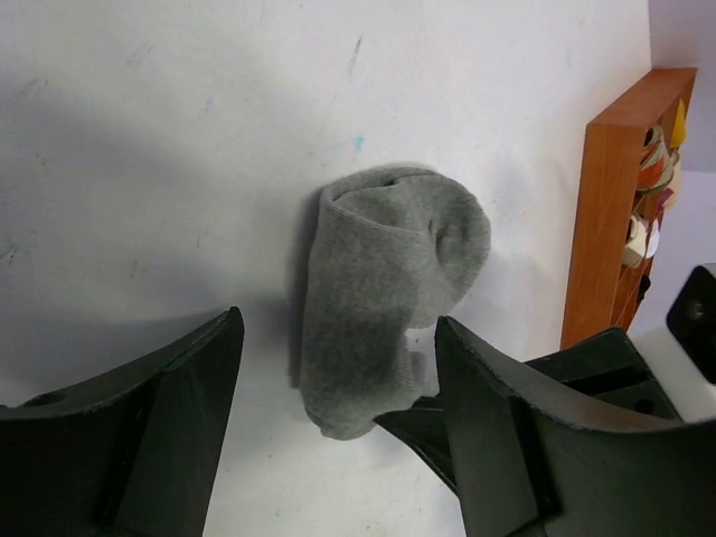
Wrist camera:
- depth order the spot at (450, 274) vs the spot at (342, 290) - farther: The spot at (450, 274)
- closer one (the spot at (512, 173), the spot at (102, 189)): The spot at (102, 189)
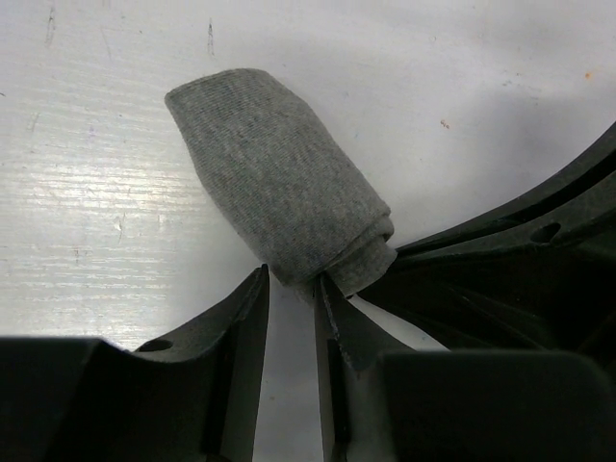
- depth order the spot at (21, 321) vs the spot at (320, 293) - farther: The spot at (21, 321)
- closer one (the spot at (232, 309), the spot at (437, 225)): The spot at (232, 309)
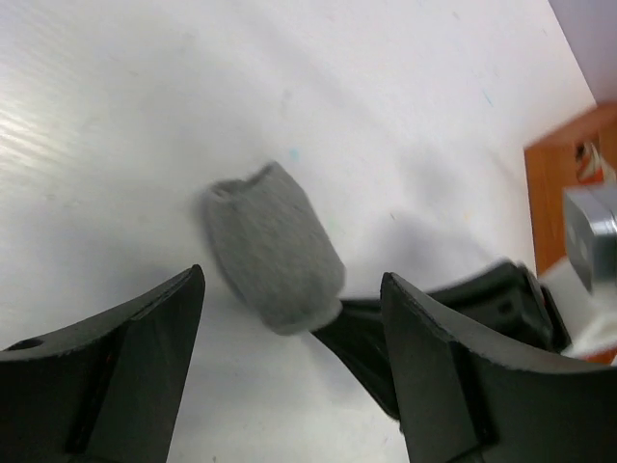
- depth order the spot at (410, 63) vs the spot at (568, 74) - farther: The spot at (568, 74)
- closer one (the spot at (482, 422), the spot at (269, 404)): The spot at (482, 422)
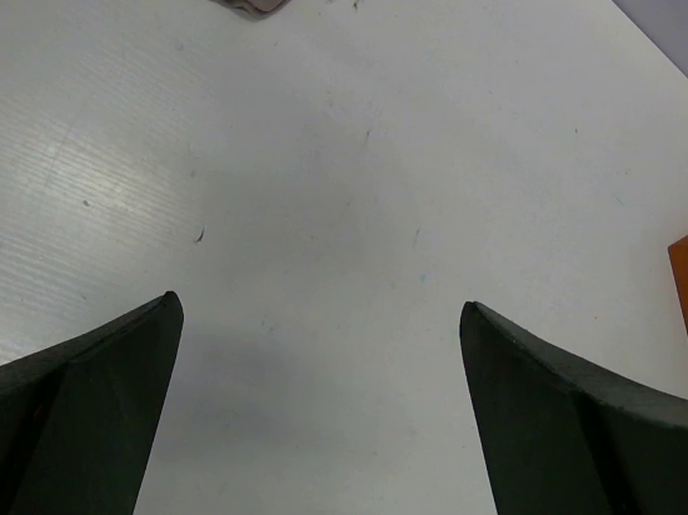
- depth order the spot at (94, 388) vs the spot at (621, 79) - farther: The spot at (621, 79)
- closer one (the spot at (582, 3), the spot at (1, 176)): The spot at (1, 176)
